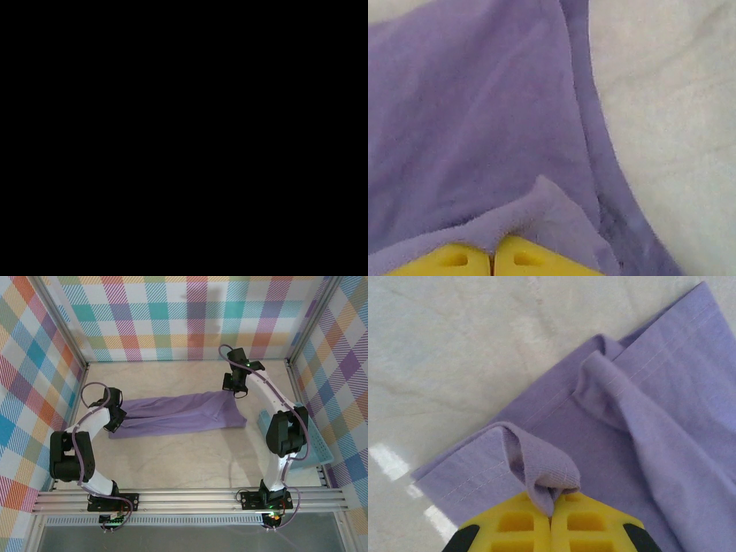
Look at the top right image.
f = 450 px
Which is further off, point (476,264) or the inside-out t-shirt @ (387,124)? Answer: the inside-out t-shirt @ (387,124)
Compared with point (513,271), is point (411,177) farther from the camera? Reply YES or NO. Answer: YES
Is point (470,274) in excess of 4 centimeters from the lens? Reply YES or NO. Answer: YES
Calculate the distance from the inside-out t-shirt @ (387,124) to point (574,37). In centimetres, please. Answer: 10.7 centimeters
the depth at point (645,38) in centimetres? Answer: 23.9 centimeters
